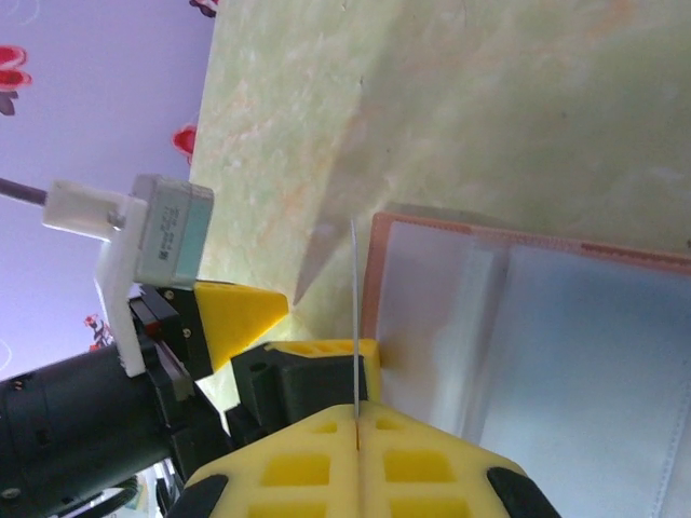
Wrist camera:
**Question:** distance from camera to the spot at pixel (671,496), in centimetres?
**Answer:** 11.4

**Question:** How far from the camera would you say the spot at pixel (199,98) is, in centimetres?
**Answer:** 55.6

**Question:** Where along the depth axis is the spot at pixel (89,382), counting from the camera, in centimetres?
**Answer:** 16.6

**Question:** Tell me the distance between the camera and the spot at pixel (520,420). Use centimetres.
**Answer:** 15.0

